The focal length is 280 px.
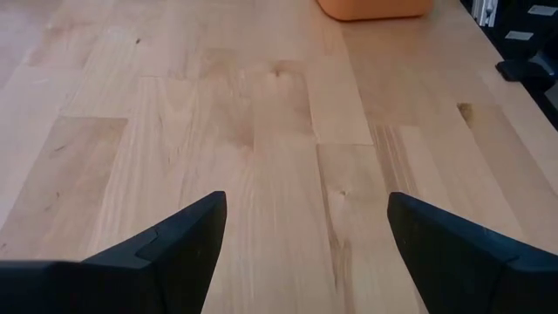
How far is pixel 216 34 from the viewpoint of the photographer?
277mm

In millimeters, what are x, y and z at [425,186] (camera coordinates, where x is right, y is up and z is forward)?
(107, -19, 208)

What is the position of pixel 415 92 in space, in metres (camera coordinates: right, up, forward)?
(0.126, 0.064, 0.265)

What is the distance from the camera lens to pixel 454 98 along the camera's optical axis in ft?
0.878

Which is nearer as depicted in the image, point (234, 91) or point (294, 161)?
point (294, 161)

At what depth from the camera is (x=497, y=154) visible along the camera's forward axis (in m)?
0.234

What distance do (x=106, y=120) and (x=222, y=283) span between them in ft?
0.476

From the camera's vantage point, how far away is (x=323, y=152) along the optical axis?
0.213m

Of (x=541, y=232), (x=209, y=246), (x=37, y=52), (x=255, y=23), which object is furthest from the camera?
(x=255, y=23)

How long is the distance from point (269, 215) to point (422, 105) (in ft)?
0.583

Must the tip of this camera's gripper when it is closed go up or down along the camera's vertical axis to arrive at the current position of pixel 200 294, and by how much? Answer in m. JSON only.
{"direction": "down", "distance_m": 0.021}

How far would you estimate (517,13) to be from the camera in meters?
0.452

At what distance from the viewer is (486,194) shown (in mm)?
210

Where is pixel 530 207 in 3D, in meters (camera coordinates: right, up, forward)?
(0.186, -0.035, 0.209)

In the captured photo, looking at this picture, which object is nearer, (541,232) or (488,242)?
(488,242)

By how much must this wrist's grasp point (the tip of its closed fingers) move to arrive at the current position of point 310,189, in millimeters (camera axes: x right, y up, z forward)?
(10, -1, 85)

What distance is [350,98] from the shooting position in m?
0.250

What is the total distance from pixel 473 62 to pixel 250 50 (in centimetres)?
24.2

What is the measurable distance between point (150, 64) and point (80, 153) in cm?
9.7

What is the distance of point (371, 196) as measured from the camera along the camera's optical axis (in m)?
0.197

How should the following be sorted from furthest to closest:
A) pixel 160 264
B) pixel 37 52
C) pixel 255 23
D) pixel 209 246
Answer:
1. pixel 255 23
2. pixel 37 52
3. pixel 209 246
4. pixel 160 264

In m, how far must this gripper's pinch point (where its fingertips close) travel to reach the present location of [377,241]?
0.093

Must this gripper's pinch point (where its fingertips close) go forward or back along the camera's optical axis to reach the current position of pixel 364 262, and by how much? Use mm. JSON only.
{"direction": "forward", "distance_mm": 62}

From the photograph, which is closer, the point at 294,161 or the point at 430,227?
the point at 430,227

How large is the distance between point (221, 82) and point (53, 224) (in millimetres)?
153

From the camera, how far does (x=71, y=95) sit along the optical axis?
8.42 inches

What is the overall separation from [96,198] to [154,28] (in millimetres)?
180
